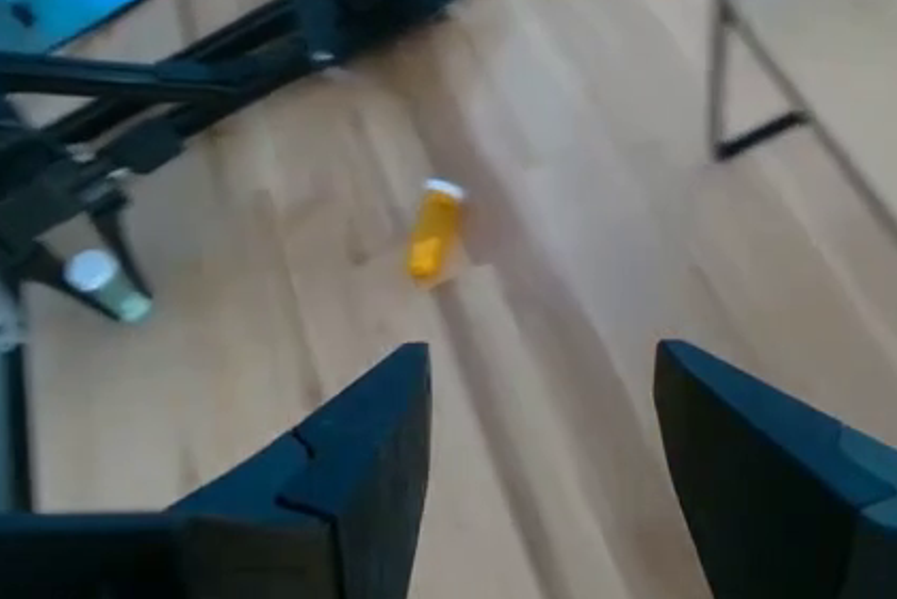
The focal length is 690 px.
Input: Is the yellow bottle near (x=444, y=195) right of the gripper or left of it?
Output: Left, as far as I can tell.
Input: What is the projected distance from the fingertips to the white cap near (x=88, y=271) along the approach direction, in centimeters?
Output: 32.7 centimeters or so.
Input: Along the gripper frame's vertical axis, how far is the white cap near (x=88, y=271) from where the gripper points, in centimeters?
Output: The TCP, moving up or down in the gripper's frame to center on the white cap near (x=88, y=271), needs to go 11.8 centimeters down.
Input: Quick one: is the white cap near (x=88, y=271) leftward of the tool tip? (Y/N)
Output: Y
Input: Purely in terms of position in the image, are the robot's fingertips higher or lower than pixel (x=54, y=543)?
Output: The robot's fingertips are higher in the image.
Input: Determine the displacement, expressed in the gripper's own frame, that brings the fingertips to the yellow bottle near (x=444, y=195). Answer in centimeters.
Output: Move the gripper 4.0 centimeters left, 6.9 centimeters down and 34.0 centimeters forward.
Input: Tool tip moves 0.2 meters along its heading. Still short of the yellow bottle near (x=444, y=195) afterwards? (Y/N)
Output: Y
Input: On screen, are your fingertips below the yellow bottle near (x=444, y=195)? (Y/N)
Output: Y.
